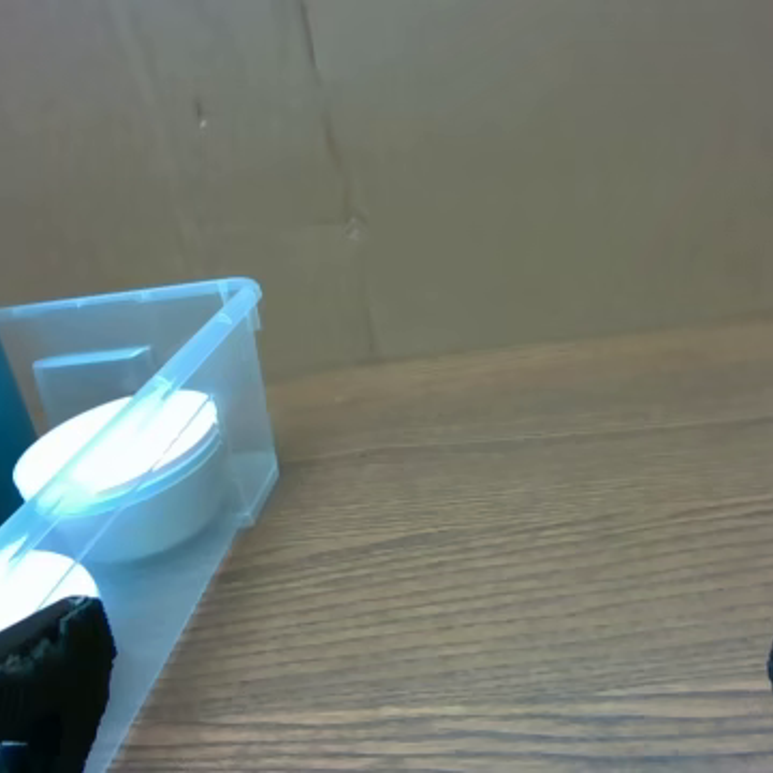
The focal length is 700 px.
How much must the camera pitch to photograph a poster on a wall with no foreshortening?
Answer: about 25°
